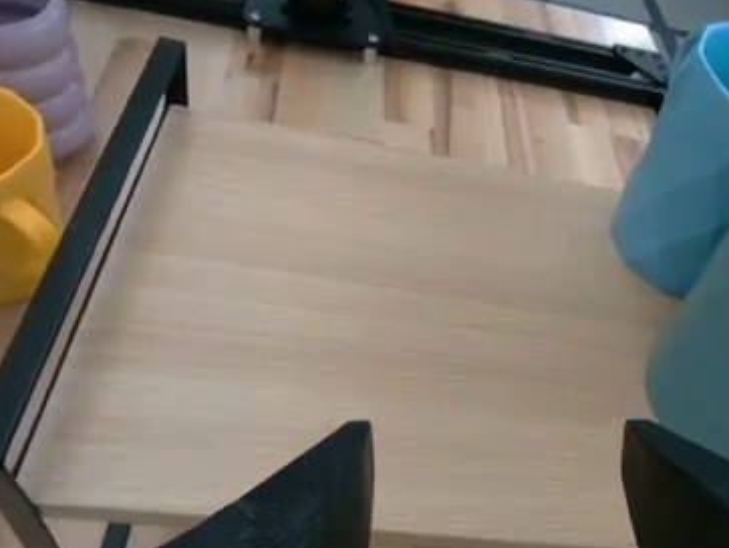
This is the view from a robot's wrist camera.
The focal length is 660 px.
**Question:** Keeping the riser visible while masking the light blue mug, from which side of the image should a card slide in: right or left?
**Answer:** right

**Question:** In a mirror-image copy of the picture, is the light blue mug farther left than the riser?
**Answer:** yes

**Question:** Cropping slivers off the image's lower edge, which object is lost sooner, the light blue mug or the riser?
**Answer:** the riser

